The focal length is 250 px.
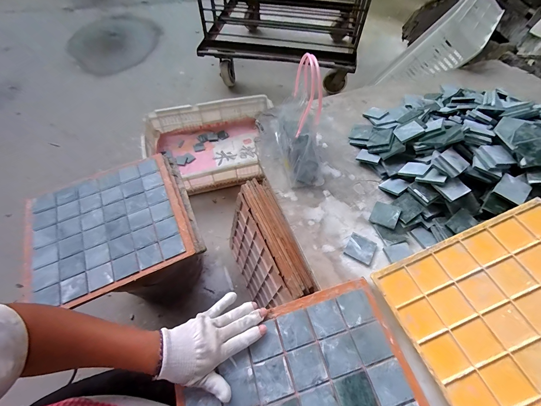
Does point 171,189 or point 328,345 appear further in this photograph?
point 171,189

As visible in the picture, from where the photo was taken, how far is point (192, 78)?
122.6 cm

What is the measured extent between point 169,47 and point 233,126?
45.7 centimetres

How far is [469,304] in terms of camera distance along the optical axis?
375 millimetres

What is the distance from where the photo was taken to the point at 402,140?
53.7 cm

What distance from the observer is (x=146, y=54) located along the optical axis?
1164mm

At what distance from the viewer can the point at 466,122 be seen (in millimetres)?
511

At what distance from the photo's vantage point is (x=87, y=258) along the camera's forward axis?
540mm

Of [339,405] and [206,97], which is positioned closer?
[339,405]

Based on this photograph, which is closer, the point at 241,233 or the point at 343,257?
the point at 343,257

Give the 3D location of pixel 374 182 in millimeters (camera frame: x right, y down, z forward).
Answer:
(228, -45, 553)

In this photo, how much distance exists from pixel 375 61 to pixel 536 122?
45.57 inches

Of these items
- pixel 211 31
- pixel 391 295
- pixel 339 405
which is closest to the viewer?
pixel 339 405

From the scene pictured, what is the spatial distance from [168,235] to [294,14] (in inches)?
61.07

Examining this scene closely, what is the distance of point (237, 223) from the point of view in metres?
0.81

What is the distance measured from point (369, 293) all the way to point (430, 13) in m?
1.34

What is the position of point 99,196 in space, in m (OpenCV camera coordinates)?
(-0.410, -0.016, 0.602)

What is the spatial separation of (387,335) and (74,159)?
1.42 meters

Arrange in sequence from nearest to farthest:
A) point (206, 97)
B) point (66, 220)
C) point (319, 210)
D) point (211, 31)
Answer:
1. point (319, 210)
2. point (66, 220)
3. point (211, 31)
4. point (206, 97)

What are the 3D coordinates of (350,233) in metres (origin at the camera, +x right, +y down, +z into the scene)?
(0.156, 0.059, 0.487)

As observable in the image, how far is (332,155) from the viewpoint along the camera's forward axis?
583 mm

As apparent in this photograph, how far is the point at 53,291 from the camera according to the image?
50.5 centimetres

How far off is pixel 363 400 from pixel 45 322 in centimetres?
41.6
